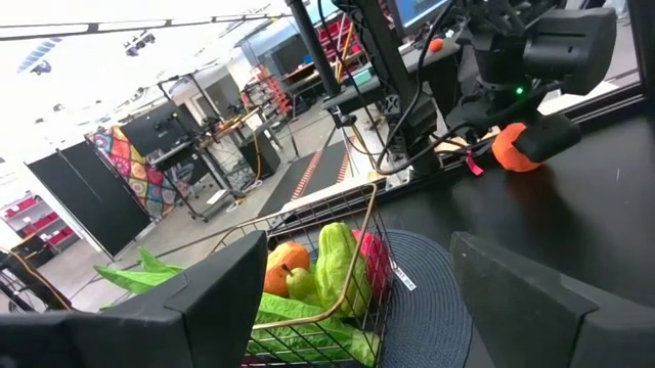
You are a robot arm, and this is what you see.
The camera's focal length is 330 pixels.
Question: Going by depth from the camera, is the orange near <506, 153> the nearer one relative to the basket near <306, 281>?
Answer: No.

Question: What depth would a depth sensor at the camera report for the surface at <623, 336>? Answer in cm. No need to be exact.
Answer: 5

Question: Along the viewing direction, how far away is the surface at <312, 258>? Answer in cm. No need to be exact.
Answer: 59

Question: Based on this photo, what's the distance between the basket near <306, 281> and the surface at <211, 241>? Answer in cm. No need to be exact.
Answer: 314

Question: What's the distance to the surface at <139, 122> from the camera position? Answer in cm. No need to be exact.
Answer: 376

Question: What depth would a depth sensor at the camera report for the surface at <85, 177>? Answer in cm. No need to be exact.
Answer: 402

